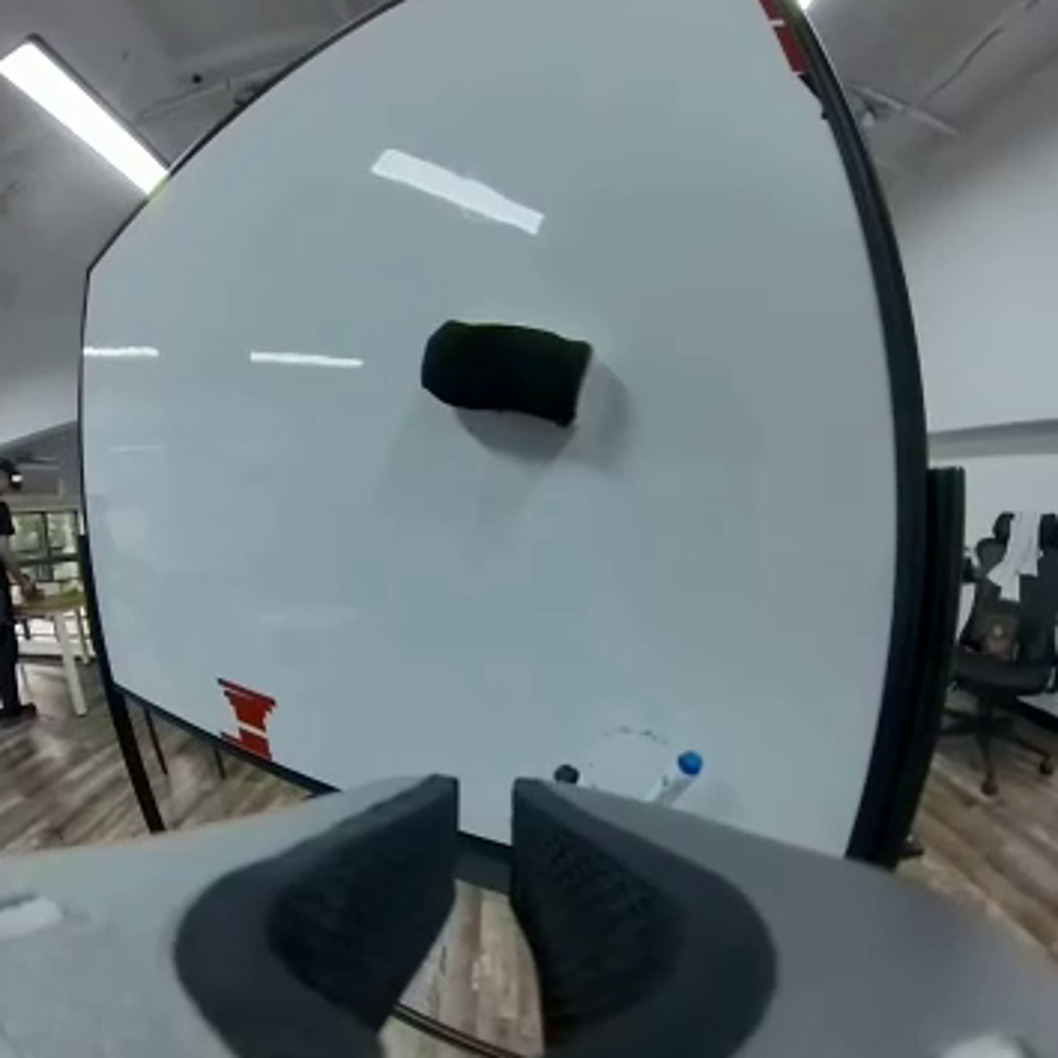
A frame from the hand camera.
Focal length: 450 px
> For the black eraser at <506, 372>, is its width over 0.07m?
No.
